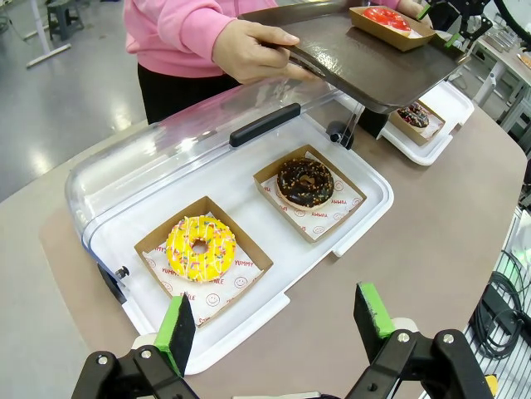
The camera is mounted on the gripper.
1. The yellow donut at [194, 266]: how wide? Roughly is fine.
9 cm
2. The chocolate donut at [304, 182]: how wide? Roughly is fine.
9 cm
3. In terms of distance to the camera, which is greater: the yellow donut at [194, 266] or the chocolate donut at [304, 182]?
the chocolate donut
